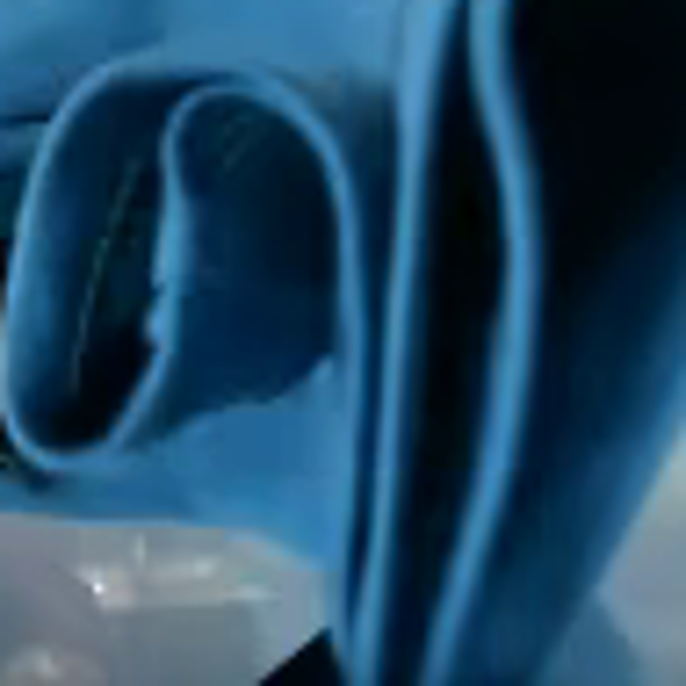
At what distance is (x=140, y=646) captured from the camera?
513 mm

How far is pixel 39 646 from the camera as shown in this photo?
534 mm

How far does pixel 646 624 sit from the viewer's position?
431 mm

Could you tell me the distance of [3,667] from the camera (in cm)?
54.4

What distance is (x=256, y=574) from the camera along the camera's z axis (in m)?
0.484

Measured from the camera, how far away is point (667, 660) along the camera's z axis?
430mm

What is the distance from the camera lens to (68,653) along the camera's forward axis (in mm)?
528

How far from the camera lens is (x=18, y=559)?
1.735ft

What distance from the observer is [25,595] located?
1.742 ft
